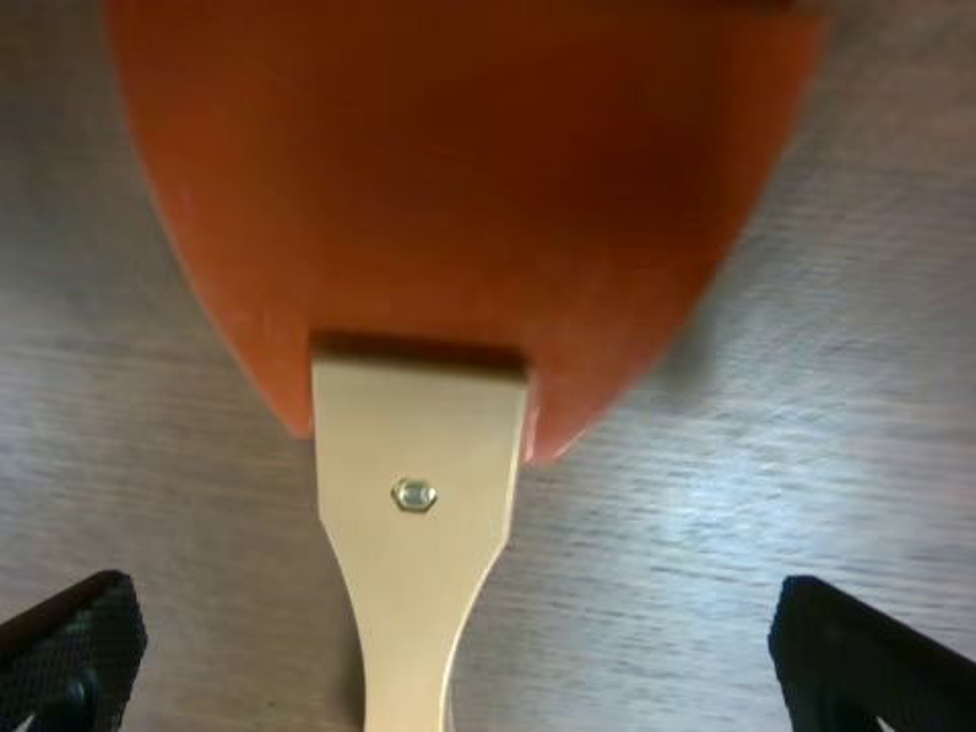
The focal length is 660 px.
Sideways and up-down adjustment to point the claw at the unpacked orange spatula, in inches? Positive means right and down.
(+0.0, -2.2)

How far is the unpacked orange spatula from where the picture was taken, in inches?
3.7

